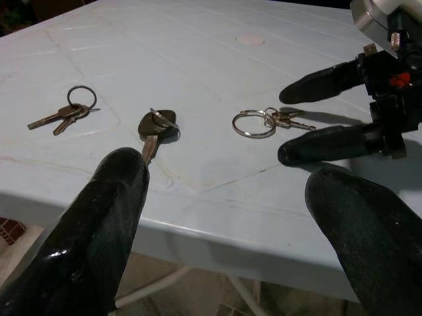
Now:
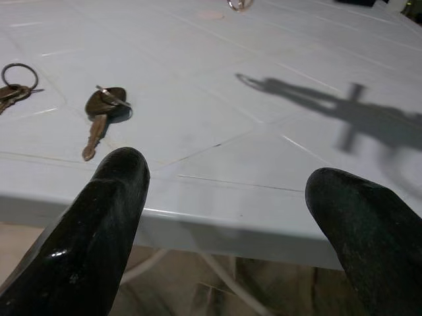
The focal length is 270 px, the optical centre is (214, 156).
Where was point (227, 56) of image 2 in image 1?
[268, 81]
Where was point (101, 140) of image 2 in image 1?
[152, 160]
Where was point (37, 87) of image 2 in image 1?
[94, 107]
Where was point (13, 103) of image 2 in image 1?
[74, 120]
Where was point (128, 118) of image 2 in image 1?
[176, 139]
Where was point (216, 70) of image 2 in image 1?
[258, 95]
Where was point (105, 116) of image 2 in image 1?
[156, 137]
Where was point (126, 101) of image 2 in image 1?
[176, 123]
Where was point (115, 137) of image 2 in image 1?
[164, 158]
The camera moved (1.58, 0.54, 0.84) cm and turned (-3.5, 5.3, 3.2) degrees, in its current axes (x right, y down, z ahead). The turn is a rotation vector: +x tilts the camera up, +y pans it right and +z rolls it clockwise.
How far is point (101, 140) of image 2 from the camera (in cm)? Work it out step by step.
In image 1: (152, 160)
Lens distortion: small
Without the rotation = (152, 160) rotated by (3.5, -5.3, -3.2) degrees = (125, 148)
Shift in x = 125 - 101 = 24 px
Pixels from centre = 125 - 214 = -89 px
Depth = (focal length · move right - pixels from centre · move ahead) / shift = (270 · 1.58 - (-89) · 0.84) / 24 = (426.6 - (-74.76)) / 24 = 501.36 / 24 = 20.9 cm
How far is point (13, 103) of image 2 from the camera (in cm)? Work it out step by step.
In image 1: (74, 120)
Lens distortion: small
Without the rotation = (74, 120) rotated by (3.5, -5.3, -3.2) degrees = (37, 110)
Shift in x = 37 - 13 = 24 px
Pixels from centre = 37 - 214 = -177 px
Depth = (focal length · move right - pixels from centre · move ahead) / shift = (270 · 1.58 - (-177) · 0.84) / 24 = (426.6 - (-148.68)) / 24 = 575.28 / 24 = 24.0 cm
